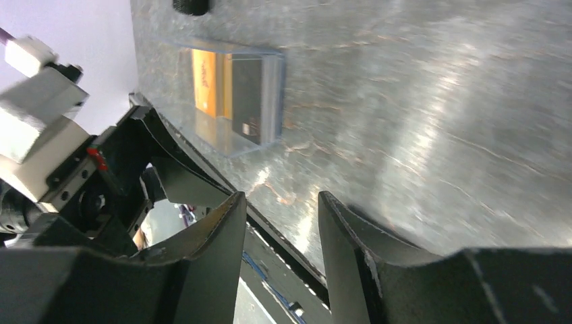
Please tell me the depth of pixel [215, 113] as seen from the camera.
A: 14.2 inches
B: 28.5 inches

A

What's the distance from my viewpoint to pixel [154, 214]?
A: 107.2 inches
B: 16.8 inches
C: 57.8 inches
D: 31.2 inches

D

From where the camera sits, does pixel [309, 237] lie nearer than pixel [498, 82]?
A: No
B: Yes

A

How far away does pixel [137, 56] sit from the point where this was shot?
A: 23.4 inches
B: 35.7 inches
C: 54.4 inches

A

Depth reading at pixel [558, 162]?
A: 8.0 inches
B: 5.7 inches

B

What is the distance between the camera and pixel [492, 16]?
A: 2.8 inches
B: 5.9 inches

B

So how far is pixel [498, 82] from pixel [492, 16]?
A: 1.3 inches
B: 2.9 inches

A

